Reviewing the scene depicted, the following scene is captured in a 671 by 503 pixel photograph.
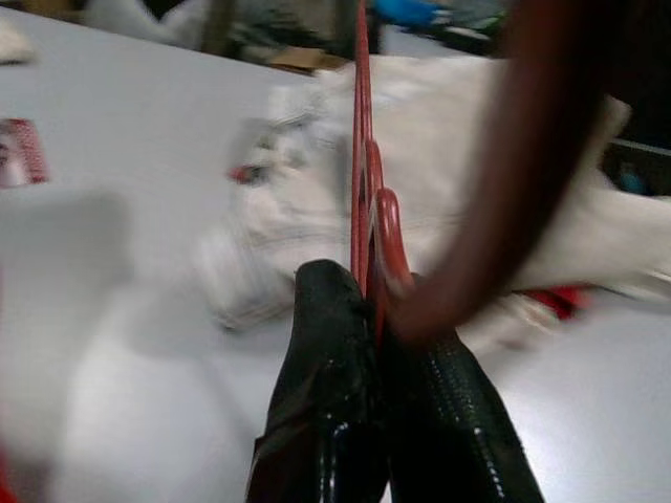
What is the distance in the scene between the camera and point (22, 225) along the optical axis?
0.293 meters

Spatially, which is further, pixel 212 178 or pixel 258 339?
pixel 212 178

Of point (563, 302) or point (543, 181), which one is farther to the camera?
point (563, 302)

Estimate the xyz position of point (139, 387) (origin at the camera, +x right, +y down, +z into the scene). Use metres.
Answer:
(-0.098, 0.069, 0.215)

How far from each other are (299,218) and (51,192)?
210 mm

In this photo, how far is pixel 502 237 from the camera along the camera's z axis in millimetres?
61

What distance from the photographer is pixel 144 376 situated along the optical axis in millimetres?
220

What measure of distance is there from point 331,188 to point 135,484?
196 mm

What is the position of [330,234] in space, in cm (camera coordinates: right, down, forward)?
(-0.2, -0.9, 25.0)

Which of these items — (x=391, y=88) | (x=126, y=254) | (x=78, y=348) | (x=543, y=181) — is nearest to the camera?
(x=543, y=181)

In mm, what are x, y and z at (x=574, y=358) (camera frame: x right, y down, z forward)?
(159, 73, 282)

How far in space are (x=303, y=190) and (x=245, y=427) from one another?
149mm

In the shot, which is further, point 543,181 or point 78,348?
point 78,348

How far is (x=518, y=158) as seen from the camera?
0.062 m

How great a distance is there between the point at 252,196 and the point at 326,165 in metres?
0.077

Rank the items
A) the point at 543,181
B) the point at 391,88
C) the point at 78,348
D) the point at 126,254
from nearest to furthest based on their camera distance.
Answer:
the point at 543,181 → the point at 78,348 → the point at 126,254 → the point at 391,88

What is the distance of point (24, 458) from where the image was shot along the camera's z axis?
0.182 meters

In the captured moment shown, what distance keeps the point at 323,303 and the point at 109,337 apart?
0.203 meters

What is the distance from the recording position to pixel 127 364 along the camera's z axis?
224 millimetres

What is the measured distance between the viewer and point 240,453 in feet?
0.649

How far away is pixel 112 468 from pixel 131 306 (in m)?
0.097

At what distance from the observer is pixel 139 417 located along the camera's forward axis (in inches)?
7.99

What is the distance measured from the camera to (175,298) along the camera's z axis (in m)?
0.266
